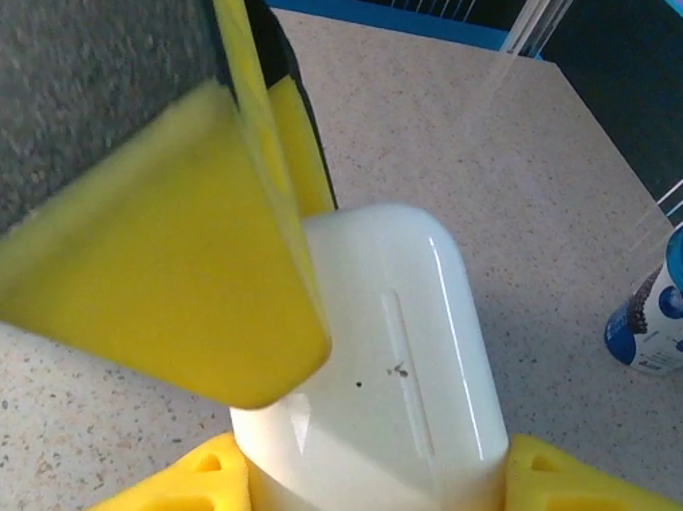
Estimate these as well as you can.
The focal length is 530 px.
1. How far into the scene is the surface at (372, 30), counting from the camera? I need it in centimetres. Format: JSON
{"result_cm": 61.1}
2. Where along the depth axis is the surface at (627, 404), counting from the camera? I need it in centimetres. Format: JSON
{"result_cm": 37.3}
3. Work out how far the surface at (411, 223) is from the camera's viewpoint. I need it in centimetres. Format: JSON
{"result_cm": 8.7}
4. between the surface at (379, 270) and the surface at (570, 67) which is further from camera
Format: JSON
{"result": "surface at (570, 67)"}
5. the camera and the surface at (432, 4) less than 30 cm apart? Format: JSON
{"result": false}
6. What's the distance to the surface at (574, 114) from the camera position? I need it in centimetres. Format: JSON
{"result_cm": 64.0}
